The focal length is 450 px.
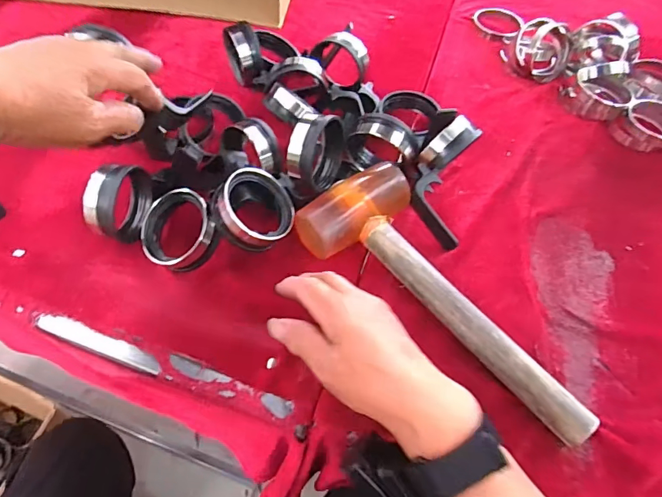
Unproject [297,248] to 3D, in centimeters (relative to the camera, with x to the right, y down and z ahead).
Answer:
(-3.4, 0.0, 43.4)

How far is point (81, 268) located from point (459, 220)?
1.203ft

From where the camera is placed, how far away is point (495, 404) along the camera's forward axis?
0.358 meters

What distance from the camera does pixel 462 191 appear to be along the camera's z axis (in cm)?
48.8

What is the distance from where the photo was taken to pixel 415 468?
279 millimetres

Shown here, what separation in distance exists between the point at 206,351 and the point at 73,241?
0.178 meters

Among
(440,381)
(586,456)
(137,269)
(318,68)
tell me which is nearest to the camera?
(440,381)

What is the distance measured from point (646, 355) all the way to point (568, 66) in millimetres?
411

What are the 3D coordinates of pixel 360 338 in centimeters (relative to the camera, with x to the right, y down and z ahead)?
(1.9, 5.9, 29.6)

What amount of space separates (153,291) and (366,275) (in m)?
0.196

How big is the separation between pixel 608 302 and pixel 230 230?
34.6 centimetres

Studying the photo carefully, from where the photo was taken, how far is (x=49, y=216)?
16.97 inches

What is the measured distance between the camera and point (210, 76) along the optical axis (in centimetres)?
58.2

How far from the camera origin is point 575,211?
484 millimetres

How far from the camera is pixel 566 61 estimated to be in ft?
2.009

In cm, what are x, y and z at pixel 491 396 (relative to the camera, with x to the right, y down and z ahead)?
(12.4, 11.6, 36.0)

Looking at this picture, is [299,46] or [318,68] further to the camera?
[299,46]

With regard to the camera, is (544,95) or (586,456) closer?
(586,456)

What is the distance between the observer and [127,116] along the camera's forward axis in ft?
0.946

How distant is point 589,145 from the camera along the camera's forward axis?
0.559 metres

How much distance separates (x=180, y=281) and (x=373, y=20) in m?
0.522

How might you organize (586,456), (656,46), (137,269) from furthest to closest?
(656,46) > (137,269) > (586,456)

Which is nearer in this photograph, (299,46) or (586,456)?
(586,456)
